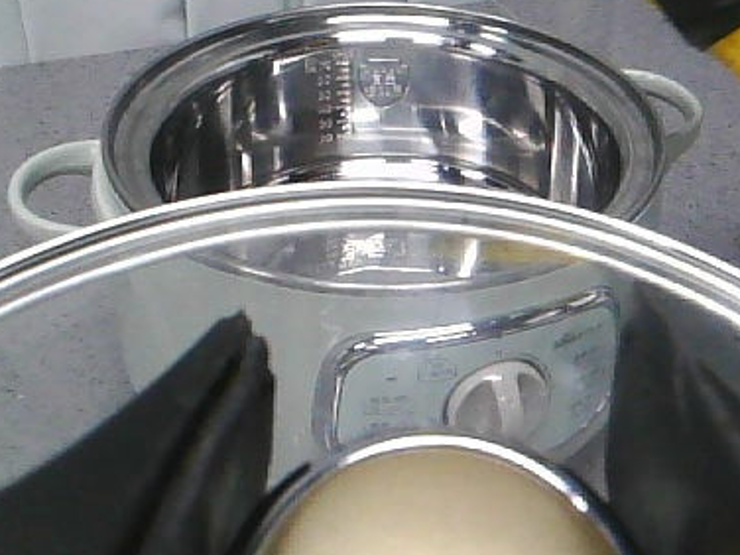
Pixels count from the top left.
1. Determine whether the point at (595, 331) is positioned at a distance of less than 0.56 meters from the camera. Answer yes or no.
Yes
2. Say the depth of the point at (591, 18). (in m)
Around 0.821 meters
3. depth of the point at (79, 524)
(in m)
Around 0.077 meters
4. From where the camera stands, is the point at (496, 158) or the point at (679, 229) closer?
The point at (496, 158)
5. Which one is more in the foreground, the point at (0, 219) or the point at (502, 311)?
The point at (502, 311)
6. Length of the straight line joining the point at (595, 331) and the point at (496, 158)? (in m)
Around 0.189 meters
